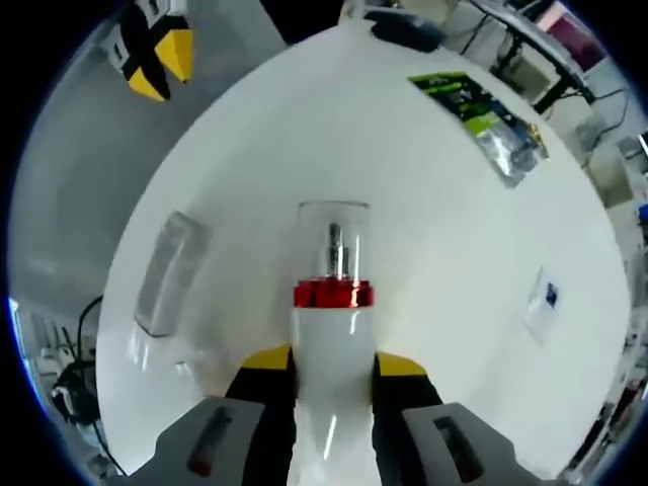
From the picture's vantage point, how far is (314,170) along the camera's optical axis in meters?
0.141

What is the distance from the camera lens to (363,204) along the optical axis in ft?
0.452

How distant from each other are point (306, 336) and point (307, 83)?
8.34 inches

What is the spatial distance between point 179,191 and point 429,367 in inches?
9.12

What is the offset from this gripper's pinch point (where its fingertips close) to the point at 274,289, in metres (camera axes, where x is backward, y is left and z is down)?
(0.000, 0.049, -0.034)

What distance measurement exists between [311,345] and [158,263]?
0.348ft

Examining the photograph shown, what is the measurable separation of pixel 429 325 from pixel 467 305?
0.033m

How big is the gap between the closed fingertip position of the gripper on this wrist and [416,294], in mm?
49

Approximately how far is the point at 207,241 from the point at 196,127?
0.124m

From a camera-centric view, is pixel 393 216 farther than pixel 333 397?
Yes

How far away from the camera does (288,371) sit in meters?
0.081

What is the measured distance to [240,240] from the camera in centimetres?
13.2

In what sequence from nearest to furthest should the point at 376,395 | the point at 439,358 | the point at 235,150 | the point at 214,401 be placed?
1. the point at 214,401
2. the point at 376,395
3. the point at 439,358
4. the point at 235,150

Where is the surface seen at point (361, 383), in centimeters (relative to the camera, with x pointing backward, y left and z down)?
(-8.4, -1.1, 5.8)

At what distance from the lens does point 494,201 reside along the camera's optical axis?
5.61 inches

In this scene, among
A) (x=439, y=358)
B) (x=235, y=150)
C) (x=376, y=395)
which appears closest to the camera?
(x=376, y=395)

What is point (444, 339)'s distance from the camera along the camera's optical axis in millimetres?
125

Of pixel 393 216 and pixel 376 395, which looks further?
pixel 393 216

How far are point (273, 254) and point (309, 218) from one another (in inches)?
1.73

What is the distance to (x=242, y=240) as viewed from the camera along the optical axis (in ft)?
0.433

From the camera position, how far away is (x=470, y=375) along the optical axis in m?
0.120

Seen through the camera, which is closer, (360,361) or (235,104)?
(360,361)

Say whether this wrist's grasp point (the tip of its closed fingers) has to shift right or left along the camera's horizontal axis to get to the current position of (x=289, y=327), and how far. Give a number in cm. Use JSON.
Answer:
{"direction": "left", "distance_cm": 4.1}

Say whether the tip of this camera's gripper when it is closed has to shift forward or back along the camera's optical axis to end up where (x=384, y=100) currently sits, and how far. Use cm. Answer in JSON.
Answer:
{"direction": "forward", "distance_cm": 2.7}

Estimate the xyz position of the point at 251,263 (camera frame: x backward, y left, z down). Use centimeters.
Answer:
(-13.0, 5.4, 0.6)

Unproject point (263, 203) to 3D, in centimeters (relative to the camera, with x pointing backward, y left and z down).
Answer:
(-13.6, 4.9, -3.4)

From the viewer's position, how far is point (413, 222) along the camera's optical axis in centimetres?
13.7
